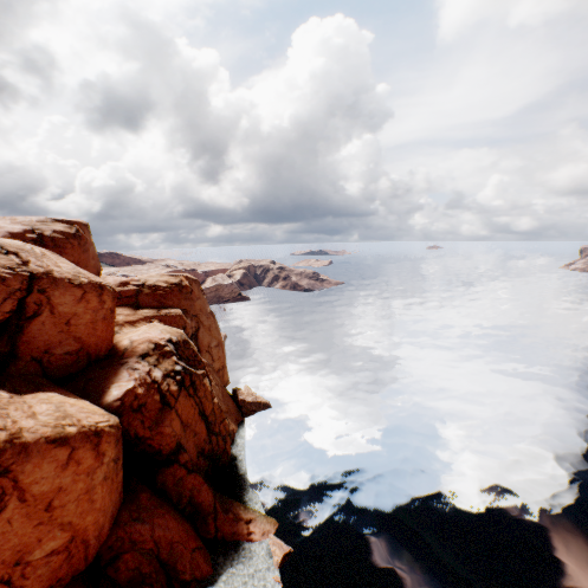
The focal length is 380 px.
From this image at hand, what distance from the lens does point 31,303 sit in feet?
101

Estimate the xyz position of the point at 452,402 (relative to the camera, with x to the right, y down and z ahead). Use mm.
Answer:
(23373, 16308, 58302)

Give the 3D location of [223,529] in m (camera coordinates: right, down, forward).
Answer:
(-6.09, 19.90, 31.77)

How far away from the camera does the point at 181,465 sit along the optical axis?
1300 inches

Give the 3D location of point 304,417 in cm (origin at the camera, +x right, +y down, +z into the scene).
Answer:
(131, 1752, 5403)

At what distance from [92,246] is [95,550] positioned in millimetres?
33509

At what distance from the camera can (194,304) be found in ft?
196

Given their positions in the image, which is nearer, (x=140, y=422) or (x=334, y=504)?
(x=140, y=422)

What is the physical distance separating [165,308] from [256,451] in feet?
77.8

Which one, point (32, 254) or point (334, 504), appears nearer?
point (32, 254)

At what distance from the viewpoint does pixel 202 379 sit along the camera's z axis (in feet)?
131

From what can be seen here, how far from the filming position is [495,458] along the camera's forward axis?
44.8 m

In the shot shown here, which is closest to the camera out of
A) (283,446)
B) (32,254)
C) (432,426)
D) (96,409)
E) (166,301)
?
(96,409)

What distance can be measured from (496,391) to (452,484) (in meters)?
27.0

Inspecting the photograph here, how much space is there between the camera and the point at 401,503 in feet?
123

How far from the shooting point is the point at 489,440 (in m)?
48.4

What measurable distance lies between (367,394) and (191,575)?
129 ft

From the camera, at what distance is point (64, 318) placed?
32912 millimetres

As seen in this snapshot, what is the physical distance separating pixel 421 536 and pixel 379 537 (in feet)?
12.1

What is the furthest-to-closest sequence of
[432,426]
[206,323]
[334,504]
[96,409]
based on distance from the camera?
[206,323], [432,426], [334,504], [96,409]

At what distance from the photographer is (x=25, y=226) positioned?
37716mm

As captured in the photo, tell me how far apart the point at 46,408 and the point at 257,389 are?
40637 mm

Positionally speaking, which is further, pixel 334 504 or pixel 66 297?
pixel 334 504
